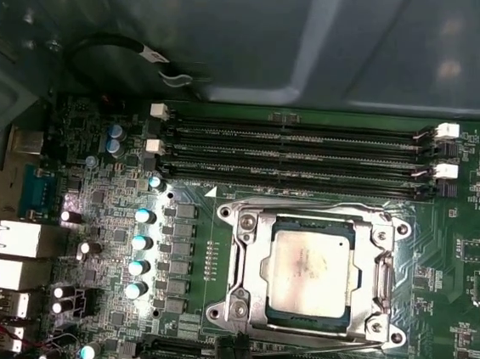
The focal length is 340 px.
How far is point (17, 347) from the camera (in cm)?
17.6
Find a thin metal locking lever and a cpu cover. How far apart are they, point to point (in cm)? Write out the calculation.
Thin metal locking lever: pixel (336, 347), depth ≈ 17.2 cm
Cpu cover: pixel (245, 274), depth ≈ 17.7 cm
Gap across the image ≈ 5.9 cm
Depth gap = 17.7 - 17.2 = 0.5 cm
Distance = sqrt(gap across the image^2 + depth gap^2) = sqrt(5.9^2 + 0.5^2) = 5.9 cm
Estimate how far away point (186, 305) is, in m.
0.184
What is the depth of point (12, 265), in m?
0.168
